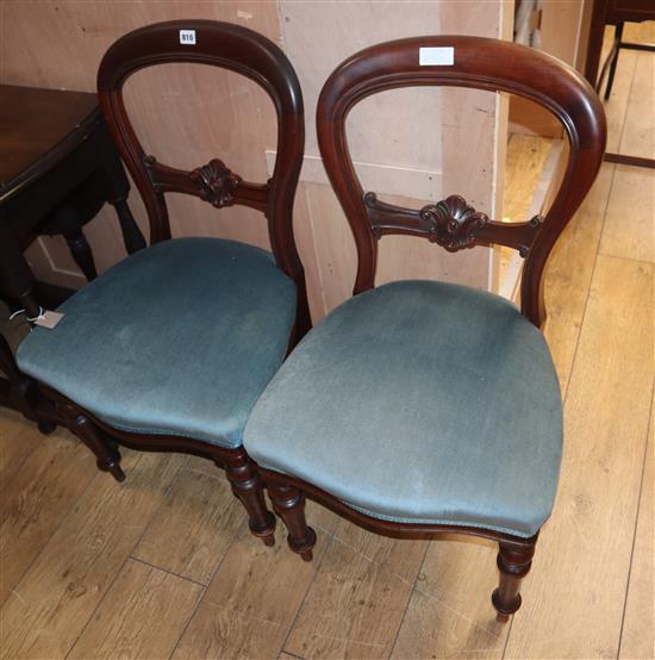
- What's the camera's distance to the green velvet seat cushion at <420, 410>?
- roughly 1.45 m
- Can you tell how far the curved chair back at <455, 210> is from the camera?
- roughly 1.51 m
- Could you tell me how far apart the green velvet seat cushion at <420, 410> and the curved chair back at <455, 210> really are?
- roughly 0.30 m
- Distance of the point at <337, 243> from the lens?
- roughly 1.80 m
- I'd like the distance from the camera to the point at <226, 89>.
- roughly 1.66 m
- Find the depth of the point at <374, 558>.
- roughly 1.75 m
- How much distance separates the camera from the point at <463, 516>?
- roughly 1.39 m
